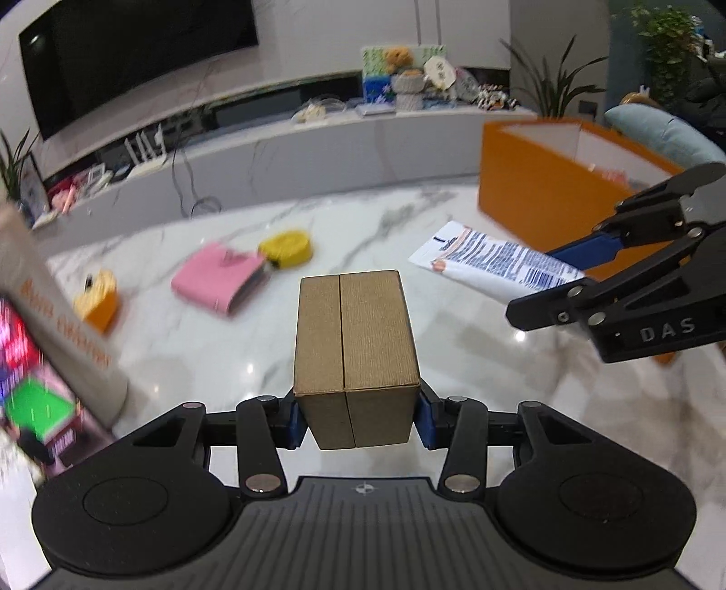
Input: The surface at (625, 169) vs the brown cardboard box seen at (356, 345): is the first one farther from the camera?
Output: yep
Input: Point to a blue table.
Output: There isn't a blue table in this view.
